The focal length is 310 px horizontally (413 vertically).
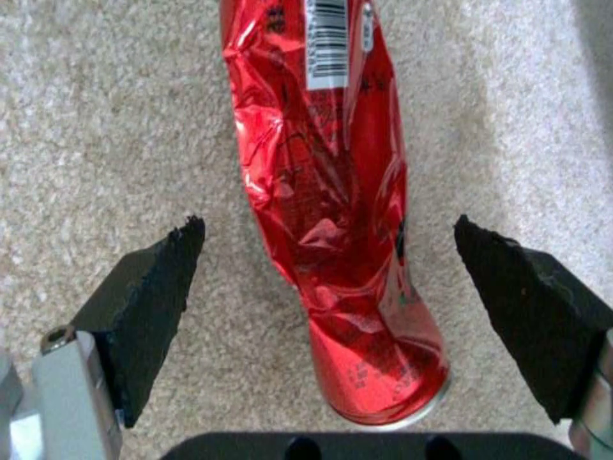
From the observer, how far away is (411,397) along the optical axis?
0.11 metres

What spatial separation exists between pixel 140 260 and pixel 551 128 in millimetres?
265

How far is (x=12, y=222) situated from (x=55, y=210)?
1.3cm

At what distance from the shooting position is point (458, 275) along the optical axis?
0.18 meters

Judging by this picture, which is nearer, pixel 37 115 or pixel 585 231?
pixel 37 115

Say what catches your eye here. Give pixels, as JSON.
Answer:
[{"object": "crushed red can", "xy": [322, 128]}]

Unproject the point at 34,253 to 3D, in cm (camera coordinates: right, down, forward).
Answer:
(-9.8, 0.6, 11.1)

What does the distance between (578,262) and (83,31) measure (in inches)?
12.24

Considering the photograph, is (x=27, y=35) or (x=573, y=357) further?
(x=27, y=35)

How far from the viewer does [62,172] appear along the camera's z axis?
0.12 meters

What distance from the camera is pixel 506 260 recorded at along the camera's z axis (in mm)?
98

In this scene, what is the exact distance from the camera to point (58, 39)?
115mm

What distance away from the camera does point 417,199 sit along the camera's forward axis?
0.18m

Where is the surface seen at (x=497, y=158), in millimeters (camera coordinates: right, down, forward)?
(123, -35, 201)

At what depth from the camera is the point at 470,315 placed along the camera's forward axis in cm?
18.6

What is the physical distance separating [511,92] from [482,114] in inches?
1.21

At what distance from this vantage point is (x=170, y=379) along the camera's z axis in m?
0.12
